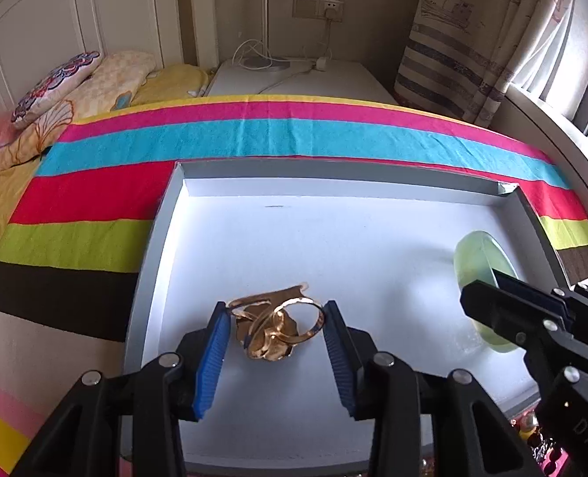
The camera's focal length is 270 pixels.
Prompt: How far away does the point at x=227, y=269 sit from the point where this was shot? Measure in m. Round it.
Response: About 0.15 meters from the camera.

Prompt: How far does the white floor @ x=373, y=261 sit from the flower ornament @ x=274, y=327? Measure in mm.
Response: It comes to 78 millimeters.

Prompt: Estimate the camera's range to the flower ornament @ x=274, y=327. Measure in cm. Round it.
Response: It's roughly 12 centimeters from the lens.

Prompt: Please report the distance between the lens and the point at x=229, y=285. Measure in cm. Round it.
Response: The point at x=229, y=285 sits about 14 centimeters away.

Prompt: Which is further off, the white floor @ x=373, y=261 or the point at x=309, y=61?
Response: The point at x=309, y=61, by depth.

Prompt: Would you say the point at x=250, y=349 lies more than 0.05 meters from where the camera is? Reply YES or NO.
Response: YES

